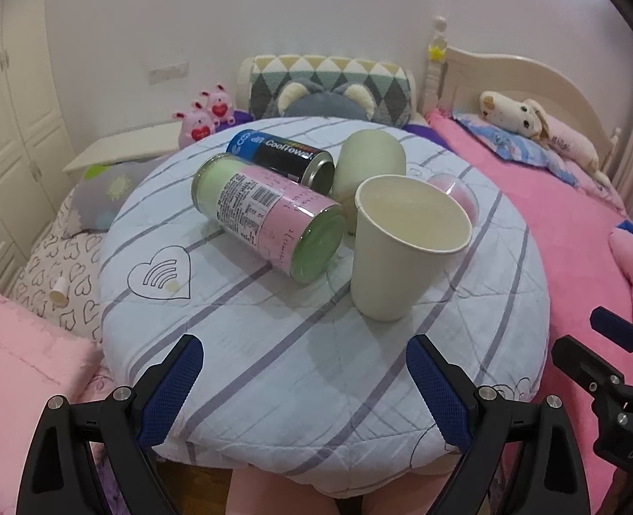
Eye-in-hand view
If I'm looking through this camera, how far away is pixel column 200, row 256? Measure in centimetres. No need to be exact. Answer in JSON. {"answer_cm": 22}
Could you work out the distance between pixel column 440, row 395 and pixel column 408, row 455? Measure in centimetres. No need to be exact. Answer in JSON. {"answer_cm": 9}
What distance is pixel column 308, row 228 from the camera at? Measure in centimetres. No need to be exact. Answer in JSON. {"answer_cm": 17}
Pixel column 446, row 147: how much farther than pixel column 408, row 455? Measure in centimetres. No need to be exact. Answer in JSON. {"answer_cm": 67}
